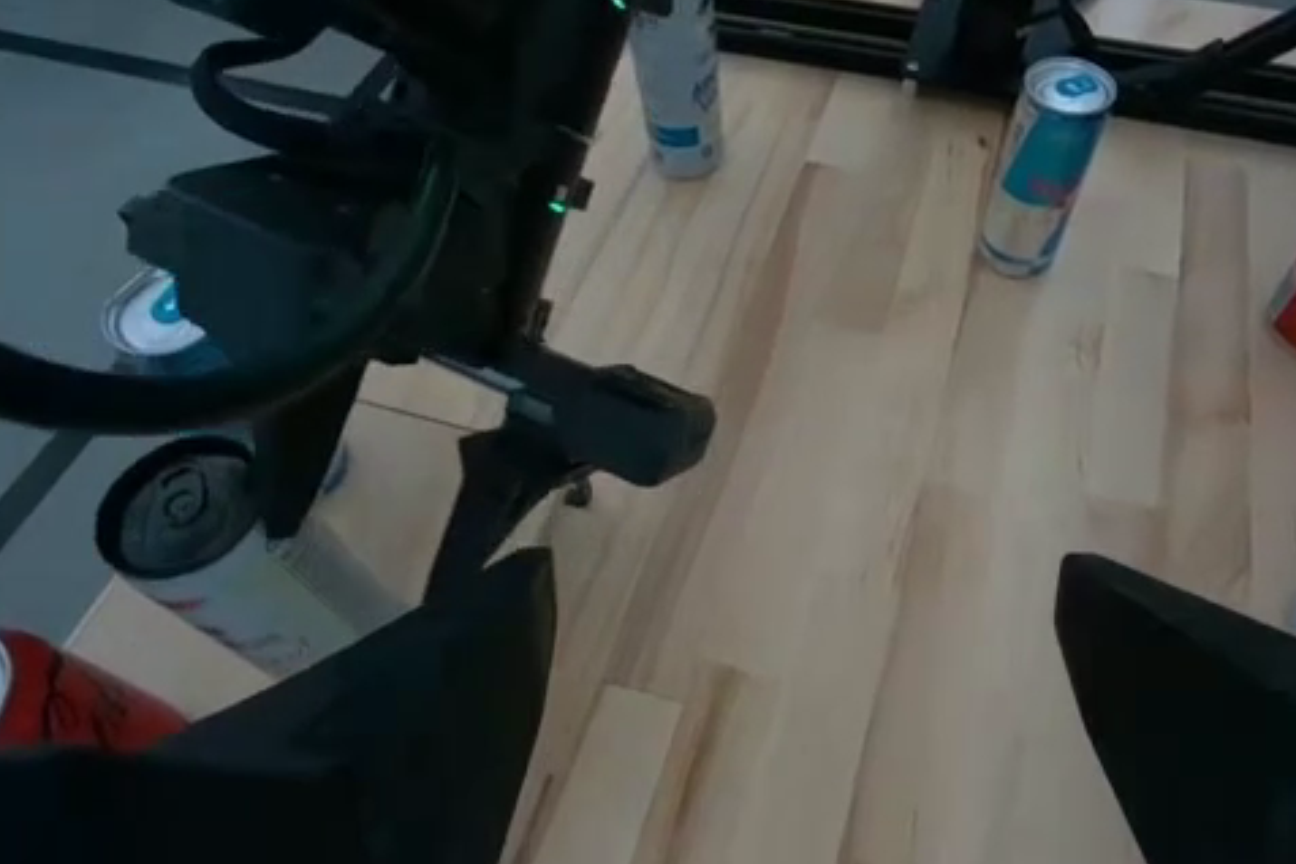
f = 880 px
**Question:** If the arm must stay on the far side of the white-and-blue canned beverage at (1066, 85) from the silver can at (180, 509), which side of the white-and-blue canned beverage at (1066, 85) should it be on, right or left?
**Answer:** right

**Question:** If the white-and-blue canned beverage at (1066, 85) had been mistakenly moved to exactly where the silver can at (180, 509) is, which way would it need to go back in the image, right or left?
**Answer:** right

